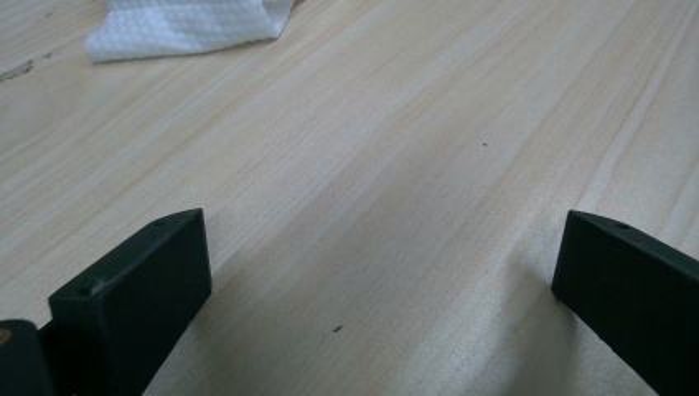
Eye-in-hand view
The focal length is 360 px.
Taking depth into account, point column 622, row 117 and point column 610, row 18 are 5.4 cm apart.
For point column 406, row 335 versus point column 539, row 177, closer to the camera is point column 406, row 335.
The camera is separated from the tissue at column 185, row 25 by 13.1 cm.
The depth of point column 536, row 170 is 11.6 cm.
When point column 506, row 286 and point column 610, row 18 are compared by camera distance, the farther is point column 610, row 18.
